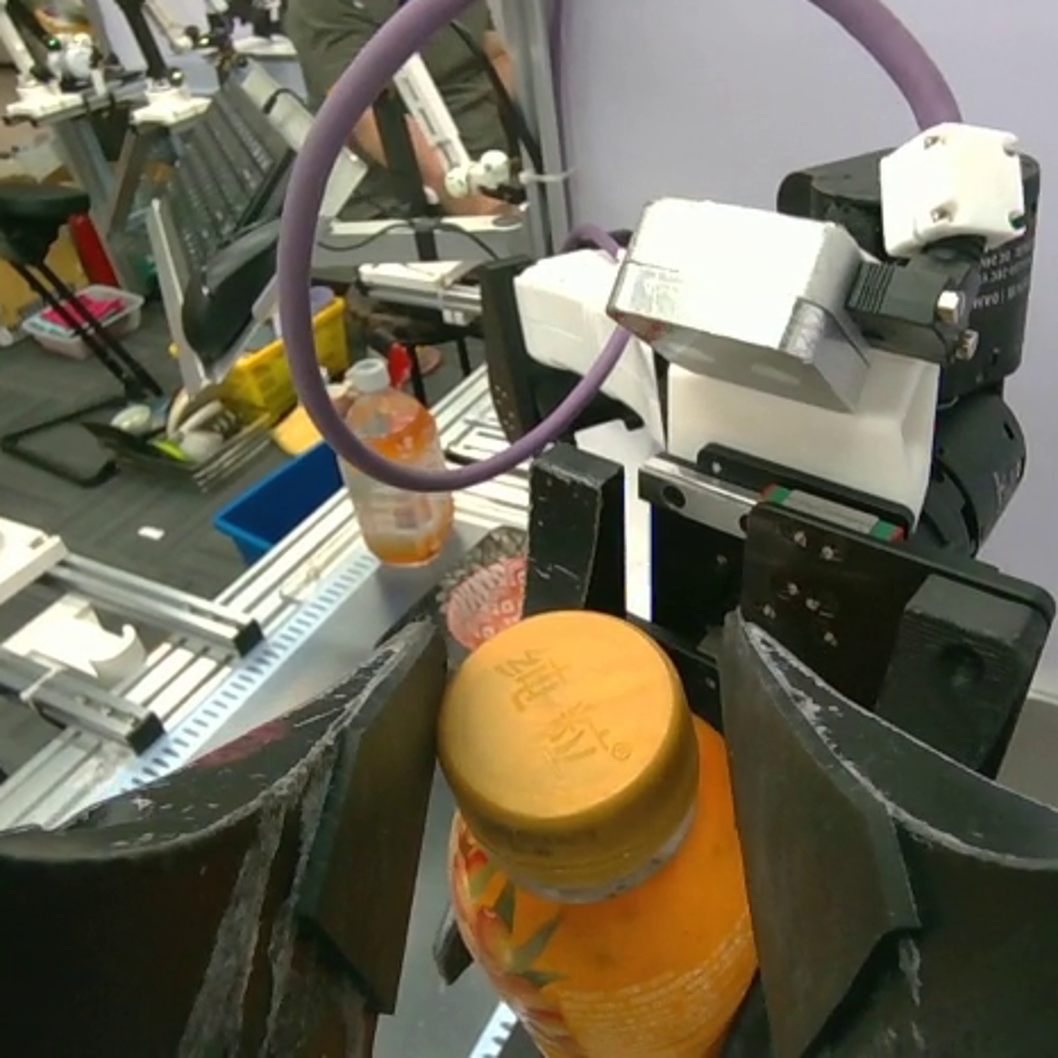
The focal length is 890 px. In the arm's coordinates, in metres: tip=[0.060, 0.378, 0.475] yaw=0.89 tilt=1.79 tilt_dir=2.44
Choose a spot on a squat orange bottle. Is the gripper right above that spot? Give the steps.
Squat orange bottle: at (598, 897)
Spot straight below the gripper: (583, 641)
Gap right in the image ≈ 0.000 m
Gap up in the image ≈ -0.031 m
Image right, in the arm's axes = (cos(yaw), sin(yaw)) = (cos(0.89), sin(0.89)) = (0.629, 0.777)
Image up, in the arm's axes = (-sin(yaw), cos(yaw)) = (-0.777, 0.629)
Move = gap right × image right + gap up × image up = 0.000 × (0.629, 0.777) + (-0.031) × (-0.777, 0.629) = (0.024, -0.019) m
New position = tip + move = (0.060, 0.378) + (0.024, -0.019) = (0.084, 0.359) m
Length of the move = √(0.024² + (-0.019)²) = 0.031 m
Lined up (within 0.02 m)? 0.031 ≥ 0.02, so no
